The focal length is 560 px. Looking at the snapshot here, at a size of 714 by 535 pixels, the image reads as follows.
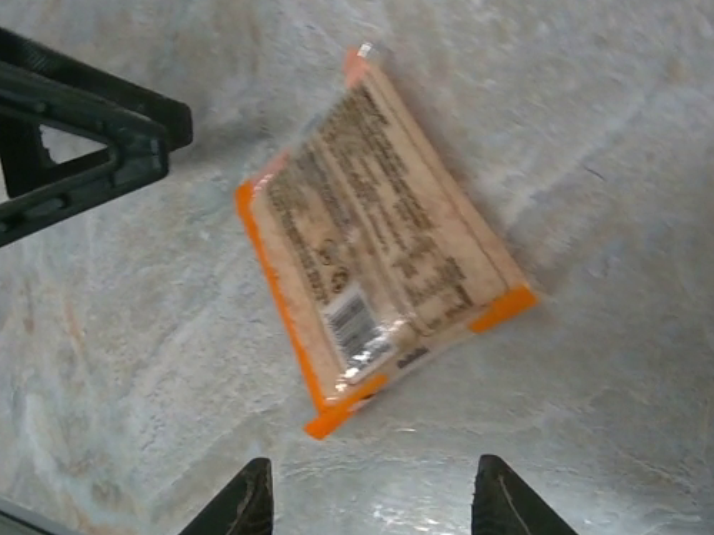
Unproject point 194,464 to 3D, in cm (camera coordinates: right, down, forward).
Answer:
(-6.4, 7.8, 22.0)

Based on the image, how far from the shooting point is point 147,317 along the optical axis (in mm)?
244

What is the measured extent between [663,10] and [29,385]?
0.323 meters

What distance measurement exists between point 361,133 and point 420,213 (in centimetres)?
3.3

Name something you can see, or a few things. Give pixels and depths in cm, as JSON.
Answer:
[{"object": "bar", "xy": [380, 248], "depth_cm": 16.1}]

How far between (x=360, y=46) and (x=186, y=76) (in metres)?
0.090

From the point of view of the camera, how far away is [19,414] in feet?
0.984

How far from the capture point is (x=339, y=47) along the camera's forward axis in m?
0.196

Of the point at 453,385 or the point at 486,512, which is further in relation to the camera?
the point at 453,385

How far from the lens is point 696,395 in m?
0.128

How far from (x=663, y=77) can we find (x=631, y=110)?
1.0 cm

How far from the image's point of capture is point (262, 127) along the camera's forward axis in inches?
8.45

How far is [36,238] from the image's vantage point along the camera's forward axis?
303mm

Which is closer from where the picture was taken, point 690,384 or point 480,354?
point 690,384

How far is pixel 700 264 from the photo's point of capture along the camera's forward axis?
0.130 m

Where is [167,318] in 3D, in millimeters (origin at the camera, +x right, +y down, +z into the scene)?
(-80, 22, 236)

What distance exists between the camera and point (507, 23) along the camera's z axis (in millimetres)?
162

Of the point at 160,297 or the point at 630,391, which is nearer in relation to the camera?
the point at 630,391
